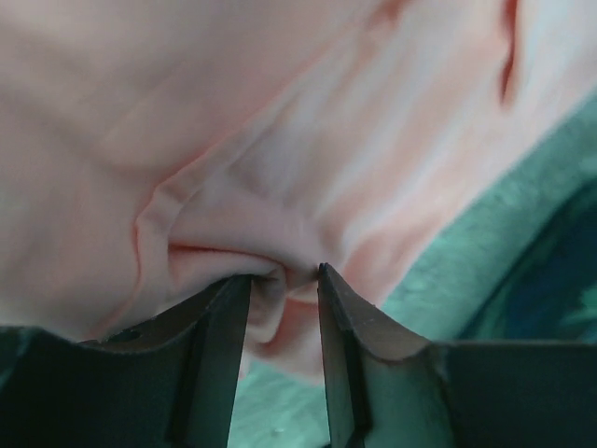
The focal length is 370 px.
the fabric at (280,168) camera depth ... 12.9 cm
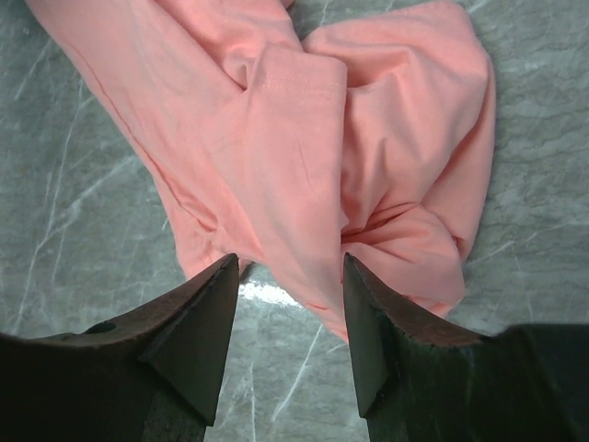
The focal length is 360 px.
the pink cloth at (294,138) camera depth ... 20.8 cm
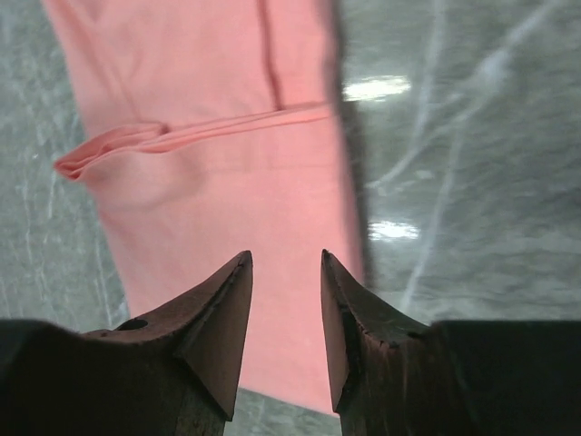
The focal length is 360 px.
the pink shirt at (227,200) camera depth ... 24.4 cm
